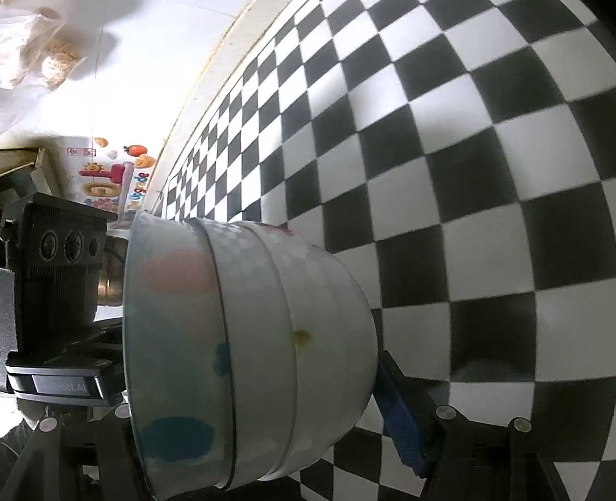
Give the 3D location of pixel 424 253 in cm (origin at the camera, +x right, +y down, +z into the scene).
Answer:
(6.2, 0.0, 14.5)

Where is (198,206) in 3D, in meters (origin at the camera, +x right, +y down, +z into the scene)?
(-0.184, -0.077, 0.460)

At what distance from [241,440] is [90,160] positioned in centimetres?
81.3

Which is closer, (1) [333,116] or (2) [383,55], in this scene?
(2) [383,55]

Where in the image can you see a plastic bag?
(7, 49)

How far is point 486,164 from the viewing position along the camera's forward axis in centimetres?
11.8

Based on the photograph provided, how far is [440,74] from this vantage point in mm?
136

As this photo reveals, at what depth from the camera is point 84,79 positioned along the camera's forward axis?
32.3cm

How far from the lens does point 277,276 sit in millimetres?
89

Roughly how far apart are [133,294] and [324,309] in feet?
0.194

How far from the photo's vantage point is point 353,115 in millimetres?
192

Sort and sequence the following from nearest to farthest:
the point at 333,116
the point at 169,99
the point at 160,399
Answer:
the point at 160,399 < the point at 333,116 < the point at 169,99

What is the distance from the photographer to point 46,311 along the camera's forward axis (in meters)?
0.104

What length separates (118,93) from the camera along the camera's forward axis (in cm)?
39.5

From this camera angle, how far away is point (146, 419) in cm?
5.4

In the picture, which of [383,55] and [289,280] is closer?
[289,280]

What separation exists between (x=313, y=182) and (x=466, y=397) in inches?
7.16

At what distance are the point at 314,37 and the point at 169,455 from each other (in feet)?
1.072
